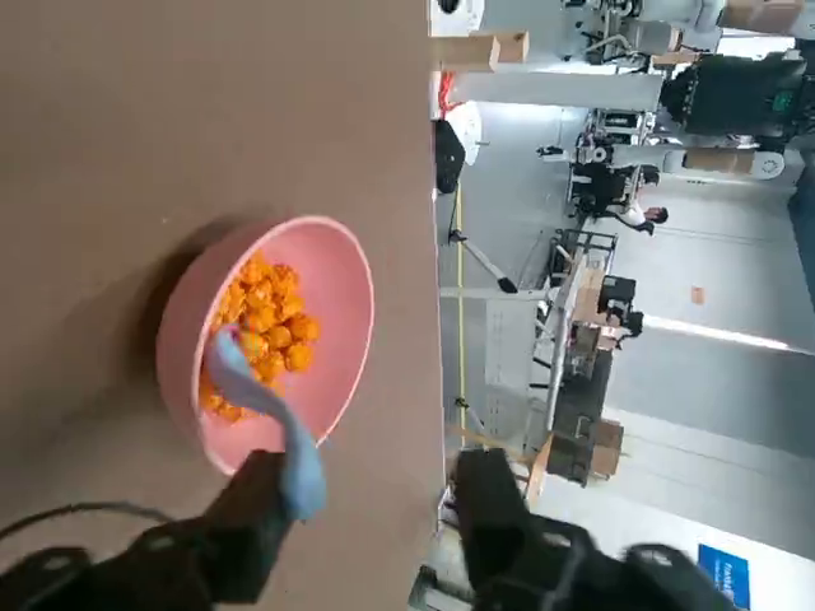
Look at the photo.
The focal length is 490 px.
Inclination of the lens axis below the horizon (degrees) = 24
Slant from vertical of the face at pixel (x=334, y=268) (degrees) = 17
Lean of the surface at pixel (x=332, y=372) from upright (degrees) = 17
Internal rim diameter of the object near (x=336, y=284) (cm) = 13
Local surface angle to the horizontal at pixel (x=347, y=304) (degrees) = 74
